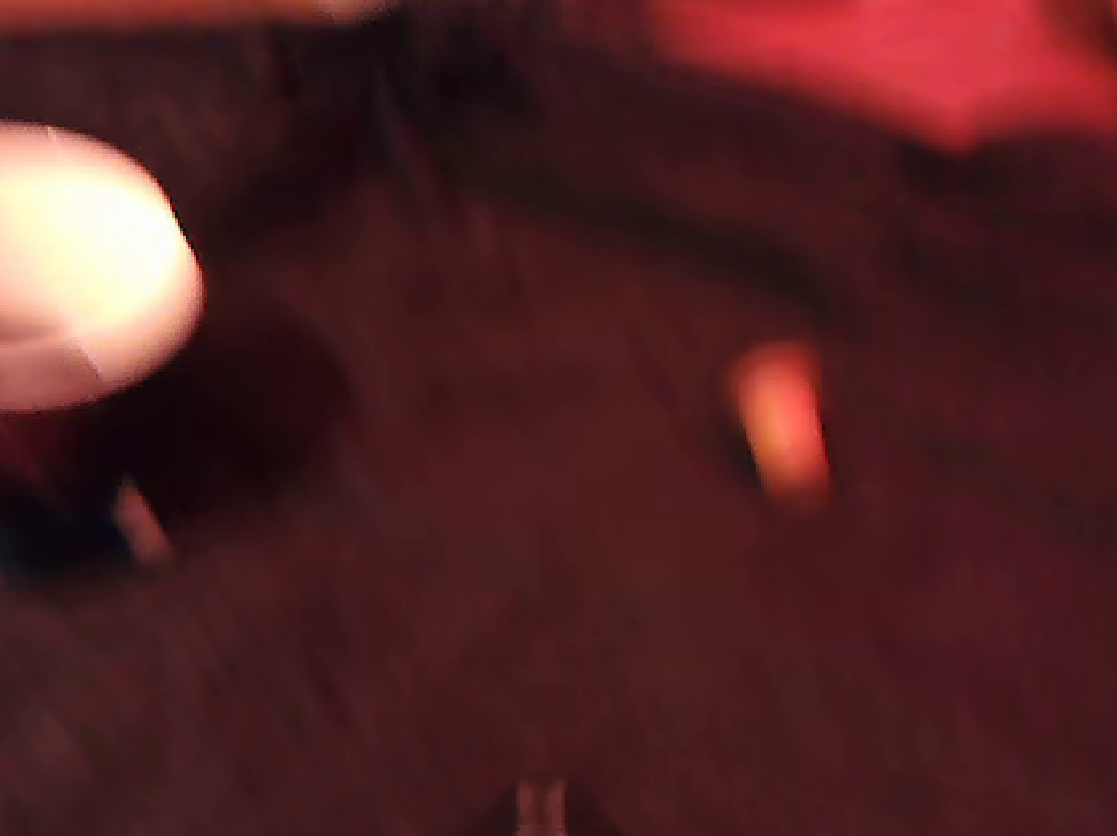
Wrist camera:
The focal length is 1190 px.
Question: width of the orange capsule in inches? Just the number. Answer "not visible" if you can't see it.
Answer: 1.1

